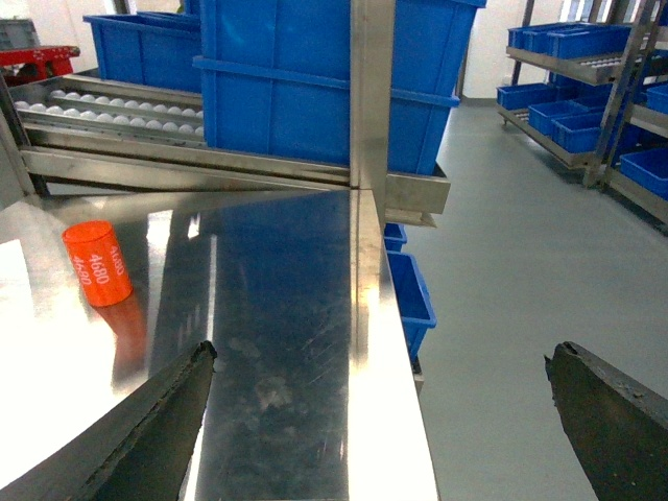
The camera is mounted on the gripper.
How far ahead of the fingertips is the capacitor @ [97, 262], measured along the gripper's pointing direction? 0.292m in the pointing direction.
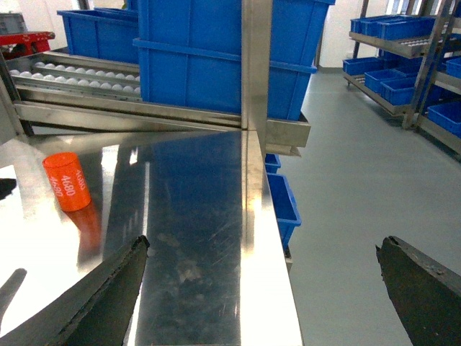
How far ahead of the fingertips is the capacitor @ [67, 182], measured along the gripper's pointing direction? 0.292m in the pointing direction.
